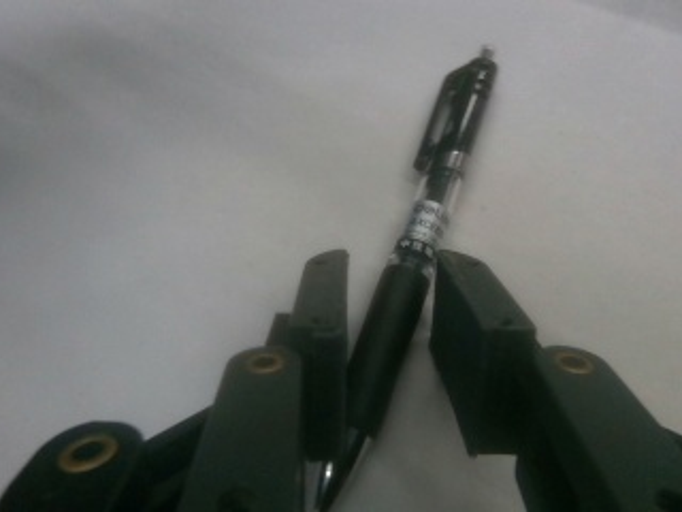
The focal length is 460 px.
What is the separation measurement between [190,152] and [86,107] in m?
0.044

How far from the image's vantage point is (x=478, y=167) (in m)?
0.137

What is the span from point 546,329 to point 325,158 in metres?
0.079

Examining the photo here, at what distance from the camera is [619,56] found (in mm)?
165

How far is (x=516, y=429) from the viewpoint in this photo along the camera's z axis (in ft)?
0.228

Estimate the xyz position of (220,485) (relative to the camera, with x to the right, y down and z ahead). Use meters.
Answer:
(-0.012, 0.024, 0.047)

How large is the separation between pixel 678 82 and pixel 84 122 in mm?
201

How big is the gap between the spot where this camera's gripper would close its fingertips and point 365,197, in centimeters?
3.3

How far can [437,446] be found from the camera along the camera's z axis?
0.097 m

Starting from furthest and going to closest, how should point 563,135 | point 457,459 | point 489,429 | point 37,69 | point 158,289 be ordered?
point 37,69
point 563,135
point 158,289
point 457,459
point 489,429

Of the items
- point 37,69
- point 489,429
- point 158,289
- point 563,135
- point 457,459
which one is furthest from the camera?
point 37,69

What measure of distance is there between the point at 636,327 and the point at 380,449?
0.069m

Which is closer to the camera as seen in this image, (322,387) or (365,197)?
(322,387)

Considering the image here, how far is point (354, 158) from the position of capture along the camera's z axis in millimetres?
141

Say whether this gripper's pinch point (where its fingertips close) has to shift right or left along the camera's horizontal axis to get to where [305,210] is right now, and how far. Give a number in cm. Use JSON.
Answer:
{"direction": "left", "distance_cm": 2.1}

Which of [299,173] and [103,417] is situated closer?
[103,417]

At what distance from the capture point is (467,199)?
0.131 meters

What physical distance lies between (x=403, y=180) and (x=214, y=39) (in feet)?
0.317

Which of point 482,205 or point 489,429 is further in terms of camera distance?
point 482,205

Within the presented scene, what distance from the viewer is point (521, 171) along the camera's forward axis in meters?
0.137

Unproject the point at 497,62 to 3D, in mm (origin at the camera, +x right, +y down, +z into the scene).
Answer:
(56, -69, 164)

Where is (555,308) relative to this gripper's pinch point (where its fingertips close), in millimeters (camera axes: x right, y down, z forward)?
(42, 4, 1)

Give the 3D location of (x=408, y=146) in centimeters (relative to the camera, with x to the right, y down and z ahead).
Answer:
(2.1, -3.4, 14.3)

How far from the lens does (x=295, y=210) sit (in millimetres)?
132

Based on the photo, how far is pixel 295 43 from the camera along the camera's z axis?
17.3cm

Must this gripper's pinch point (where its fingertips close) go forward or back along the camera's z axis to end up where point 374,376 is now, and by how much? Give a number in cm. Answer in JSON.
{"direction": "back", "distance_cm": 2.7}

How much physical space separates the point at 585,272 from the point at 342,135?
3.19 inches
